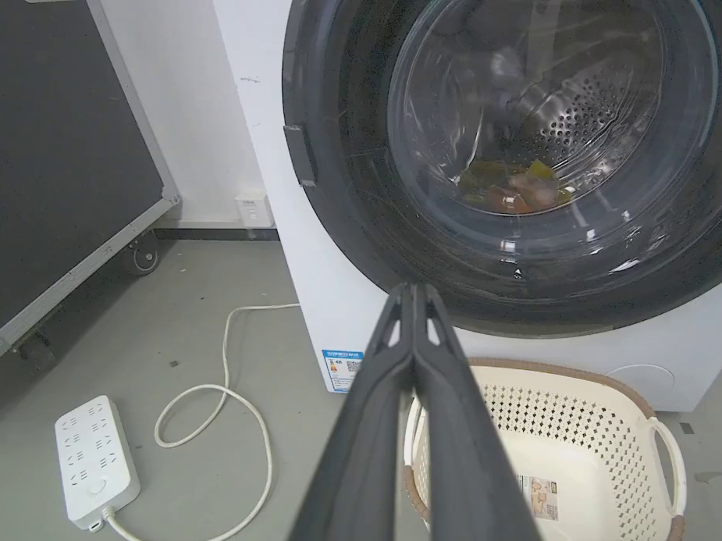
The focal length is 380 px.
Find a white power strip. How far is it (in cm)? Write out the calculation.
Pixel: (100, 481)
Endpoints: (61, 475), (129, 454)
Size in the image = √((129 − 61)² + (475 − 454)²) = 71 px
Physical size ≈ 11.0 cm
Depth = focal length × physical size ÷ size in the image = 380 × 11.0 ÷ 71 = 58.9 cm
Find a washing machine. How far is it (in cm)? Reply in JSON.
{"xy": [565, 157], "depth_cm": 42.0}
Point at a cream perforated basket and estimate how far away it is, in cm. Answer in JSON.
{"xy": [579, 426], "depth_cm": 57.2}
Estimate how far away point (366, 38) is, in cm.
33.6
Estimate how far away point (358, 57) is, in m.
0.346
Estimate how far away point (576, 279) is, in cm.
42.9
